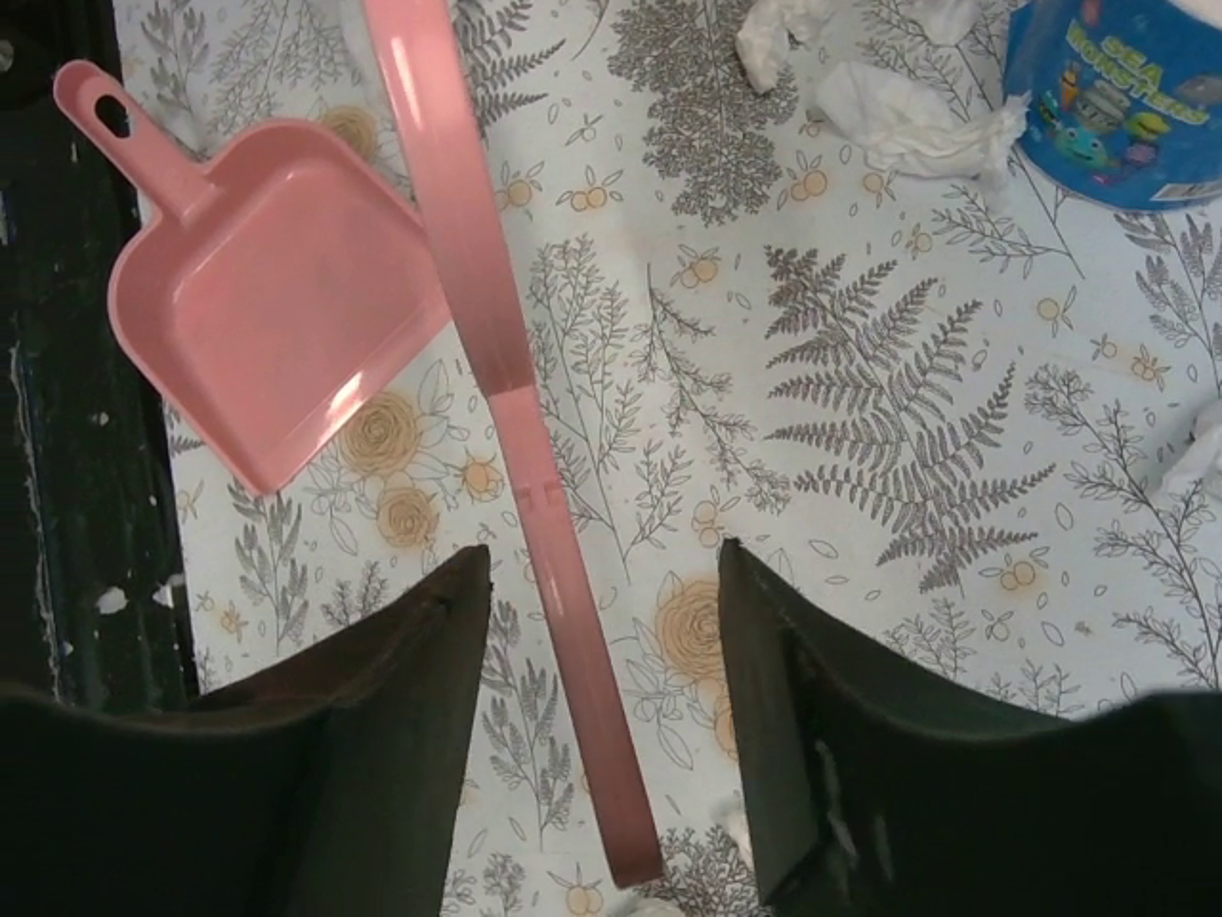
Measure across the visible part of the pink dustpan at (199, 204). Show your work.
Actual span ~ 20.3 cm
Edges: (71, 63), (371, 394)
Span in the image = sqrt((371 - 71)**2 + (394 - 63)**2) = 447 px
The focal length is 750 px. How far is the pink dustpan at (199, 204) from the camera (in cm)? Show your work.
Depth = focal length * actual span / span in the image = 750 * 20.3 / 447 = 34.1 cm
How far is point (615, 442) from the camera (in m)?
0.323
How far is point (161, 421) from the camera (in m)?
0.368
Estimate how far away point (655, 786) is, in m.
0.303
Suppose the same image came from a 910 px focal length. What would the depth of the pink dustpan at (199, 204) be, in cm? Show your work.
Depth = focal length * actual span / span in the image = 910 * 20.3 / 447 = 41.3 cm
